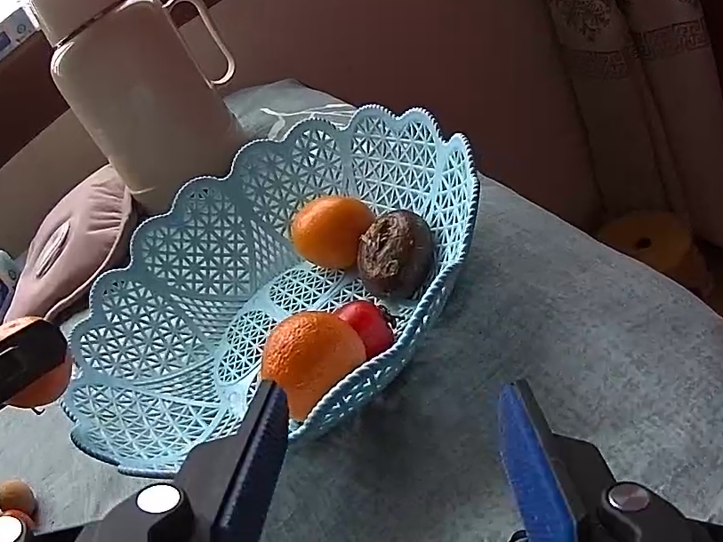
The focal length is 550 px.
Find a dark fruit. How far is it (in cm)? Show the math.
Position in the image: (397, 247)
Endpoints: (390, 295), (401, 211)
Span in the image = sqrt((401 - 390)^2 + (295 - 211)^2) = 85 px
Real span: about 3.8 cm
Depth = focal length * real span / span in the image = 550 * 3.8 / 85 = 24.6 cm
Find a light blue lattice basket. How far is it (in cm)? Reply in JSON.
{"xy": [170, 339], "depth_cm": 28.4}
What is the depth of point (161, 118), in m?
0.430
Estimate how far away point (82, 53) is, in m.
0.381
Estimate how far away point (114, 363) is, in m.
0.255
